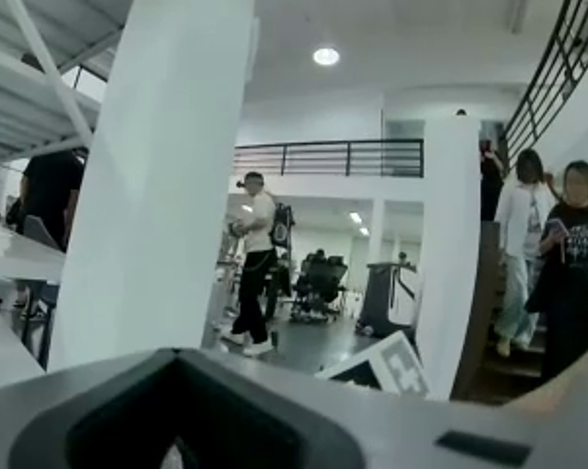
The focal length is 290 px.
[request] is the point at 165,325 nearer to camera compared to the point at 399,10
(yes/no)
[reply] Yes
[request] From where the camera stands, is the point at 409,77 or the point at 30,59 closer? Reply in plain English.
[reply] Of the two, the point at 409,77 and the point at 30,59, the one nearest the camera is the point at 30,59.
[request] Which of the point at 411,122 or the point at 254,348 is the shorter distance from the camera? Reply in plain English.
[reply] Between the point at 411,122 and the point at 254,348, the one that comes first in depth is the point at 254,348.
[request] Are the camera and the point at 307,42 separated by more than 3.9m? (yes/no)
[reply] Yes
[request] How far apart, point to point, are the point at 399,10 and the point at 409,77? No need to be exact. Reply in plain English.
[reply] Taking depth into account, the point at 399,10 and the point at 409,77 are 1.4m apart.
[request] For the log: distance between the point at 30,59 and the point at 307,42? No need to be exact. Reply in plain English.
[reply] A string stretched from the point at 30,59 to the point at 307,42 would measure 5.8m.
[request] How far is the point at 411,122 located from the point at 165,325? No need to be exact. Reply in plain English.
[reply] The 3D distance between the point at 411,122 and the point at 165,325 comes to 6.2m.
